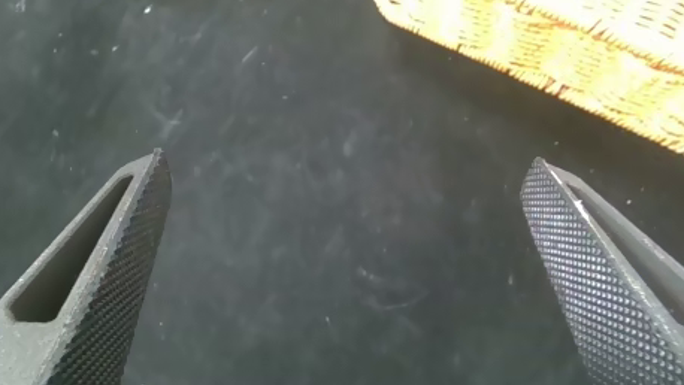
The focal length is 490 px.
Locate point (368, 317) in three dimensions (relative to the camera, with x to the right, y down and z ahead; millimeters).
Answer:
(14, 67, 260)

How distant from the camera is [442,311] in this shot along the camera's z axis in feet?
0.838

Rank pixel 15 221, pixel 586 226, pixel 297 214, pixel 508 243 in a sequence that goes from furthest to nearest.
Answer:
pixel 15 221
pixel 297 214
pixel 508 243
pixel 586 226

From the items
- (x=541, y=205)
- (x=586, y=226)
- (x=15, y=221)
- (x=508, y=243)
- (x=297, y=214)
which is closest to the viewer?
(x=586, y=226)

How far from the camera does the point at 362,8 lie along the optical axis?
1.046 feet

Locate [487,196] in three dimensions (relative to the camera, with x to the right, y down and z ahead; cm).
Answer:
(7.9, 0.2, 27.0)

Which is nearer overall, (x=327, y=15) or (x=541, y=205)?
(x=541, y=205)

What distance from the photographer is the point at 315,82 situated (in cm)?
30.8

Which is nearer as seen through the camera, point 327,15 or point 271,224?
point 271,224

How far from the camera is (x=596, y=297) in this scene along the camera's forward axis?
0.097 meters

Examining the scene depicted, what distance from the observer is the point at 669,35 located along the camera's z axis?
0.895 feet

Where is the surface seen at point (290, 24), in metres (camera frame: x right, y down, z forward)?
(-0.035, -0.112, 0.323)

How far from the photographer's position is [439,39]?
0.299 metres

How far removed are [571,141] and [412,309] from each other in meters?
0.127

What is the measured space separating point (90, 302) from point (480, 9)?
0.778ft

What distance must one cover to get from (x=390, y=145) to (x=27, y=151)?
9.92 inches

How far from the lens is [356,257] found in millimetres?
270

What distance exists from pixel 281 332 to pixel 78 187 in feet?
0.557

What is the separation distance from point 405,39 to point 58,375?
281mm

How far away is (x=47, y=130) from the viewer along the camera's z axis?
32.9cm

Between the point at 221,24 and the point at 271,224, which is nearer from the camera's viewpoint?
the point at 271,224

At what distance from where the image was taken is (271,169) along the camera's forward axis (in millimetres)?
294

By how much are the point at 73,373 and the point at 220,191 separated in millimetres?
227
